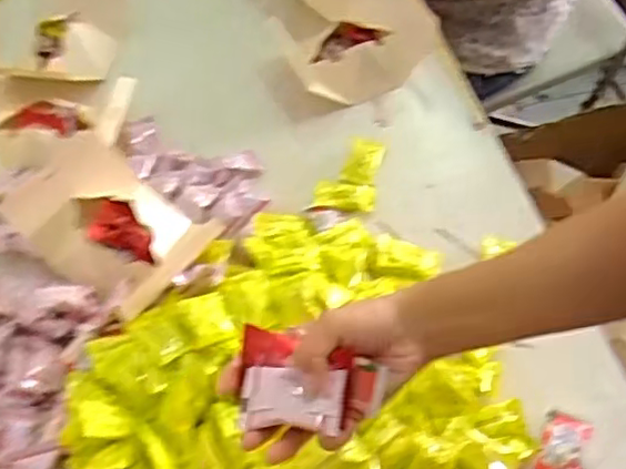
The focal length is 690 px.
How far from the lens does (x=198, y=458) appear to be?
1.919 ft

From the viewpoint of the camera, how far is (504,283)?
1.410ft

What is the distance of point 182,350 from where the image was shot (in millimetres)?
614

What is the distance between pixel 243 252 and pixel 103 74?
13.79 inches

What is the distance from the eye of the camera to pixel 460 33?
122.0 cm

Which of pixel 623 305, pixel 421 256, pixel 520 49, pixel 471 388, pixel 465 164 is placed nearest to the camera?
pixel 623 305

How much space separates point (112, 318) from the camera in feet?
2.115

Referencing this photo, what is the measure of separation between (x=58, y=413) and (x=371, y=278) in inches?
12.37

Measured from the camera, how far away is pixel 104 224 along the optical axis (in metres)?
0.704

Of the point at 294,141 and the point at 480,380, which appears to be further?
the point at 294,141

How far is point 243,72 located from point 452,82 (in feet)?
0.847

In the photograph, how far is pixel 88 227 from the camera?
700 millimetres

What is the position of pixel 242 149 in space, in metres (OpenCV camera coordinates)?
(-0.078, -0.096, 0.838)

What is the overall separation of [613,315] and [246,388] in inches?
9.47

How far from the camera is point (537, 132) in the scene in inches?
48.78

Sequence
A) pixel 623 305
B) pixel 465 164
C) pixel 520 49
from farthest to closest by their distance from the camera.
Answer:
pixel 520 49 → pixel 465 164 → pixel 623 305

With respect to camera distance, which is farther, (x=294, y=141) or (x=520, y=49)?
(x=520, y=49)

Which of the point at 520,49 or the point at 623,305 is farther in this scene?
the point at 520,49

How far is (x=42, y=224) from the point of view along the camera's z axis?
2.391ft

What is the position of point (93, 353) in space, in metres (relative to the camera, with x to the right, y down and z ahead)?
(-0.194, 0.108, 0.633)

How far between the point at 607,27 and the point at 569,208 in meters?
0.325

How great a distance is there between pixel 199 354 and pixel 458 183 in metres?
0.356

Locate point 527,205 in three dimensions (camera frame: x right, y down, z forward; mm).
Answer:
(241, -31, 762)
